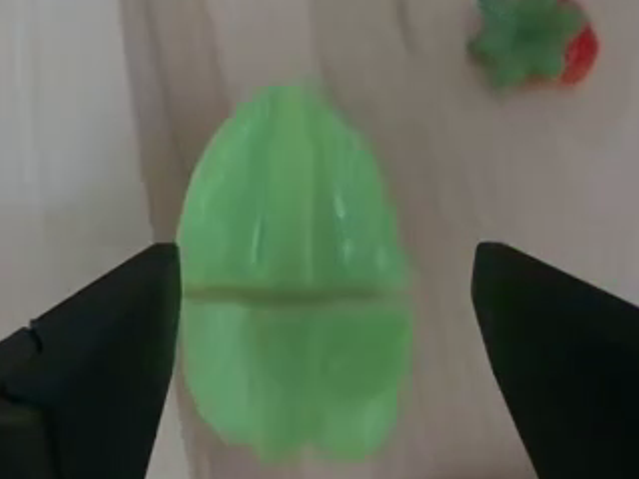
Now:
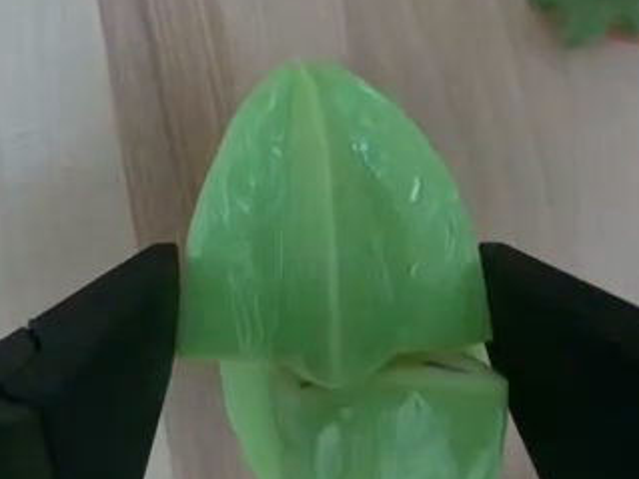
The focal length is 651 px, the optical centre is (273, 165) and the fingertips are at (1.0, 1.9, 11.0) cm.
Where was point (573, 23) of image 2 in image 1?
[500, 70]
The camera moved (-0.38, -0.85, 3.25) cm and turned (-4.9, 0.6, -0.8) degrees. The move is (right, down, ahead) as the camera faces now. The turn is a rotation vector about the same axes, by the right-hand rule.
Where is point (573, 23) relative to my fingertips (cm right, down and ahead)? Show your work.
Same point in image 1: (500, 70)
Lens distortion: small
Corrected for the turn = (500, 70) rotated by (4.9, -0.6, 0.8) degrees = (498, 16)
Parallax in x = 498 - 573 = -75 px
Pixels from centre = 498 - 273 = 225 px
Depth = (focal length * move right - pixels from centre * move ahead) / parallax = (651 * (-0.38) - 225 * 3.25) / (-75) = (-247.38 - 731.25) / (-75) = -978.63 / (-75) = 13.0 cm
Right of the camera = (x - centre x) * depth / focal length = (573 - 273) * 13.0 / 651 = 6.0 cm
Down from the camera = (y - centre y) * depth / focal length = (23 - 165) * 13.0 / 651 = -2.8 cm
From the fingertips = (right, down, depth) - fingertips = (6.0, -2.8, 13.0) - (1.0, 1.9, 11.0) = (5.0, -4.7, 2.0) cm
Would the fingertips close on that exact spot? no
